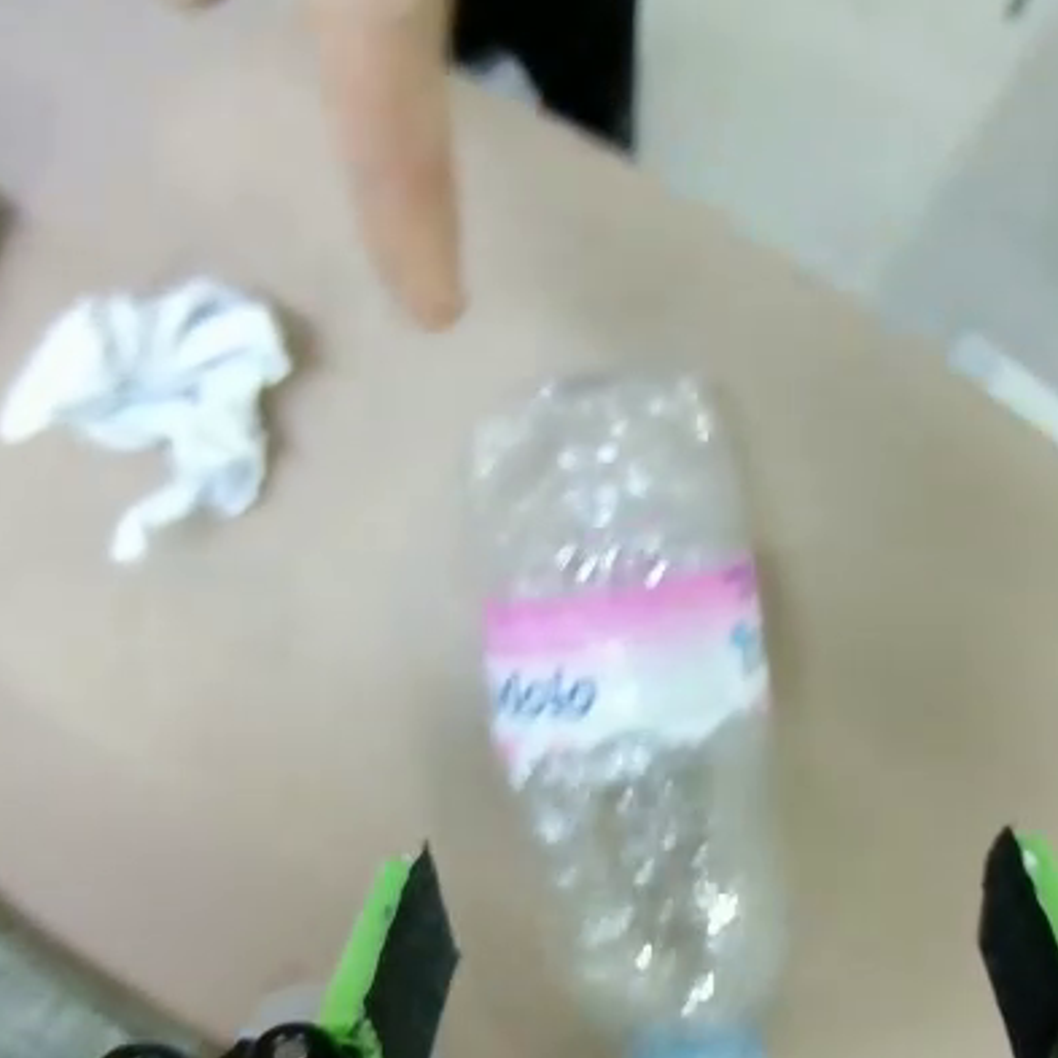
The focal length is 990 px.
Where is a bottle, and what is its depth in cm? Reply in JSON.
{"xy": [625, 652], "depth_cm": 18.2}
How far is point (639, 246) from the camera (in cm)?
21.7
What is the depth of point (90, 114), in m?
0.21
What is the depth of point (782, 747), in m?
0.23
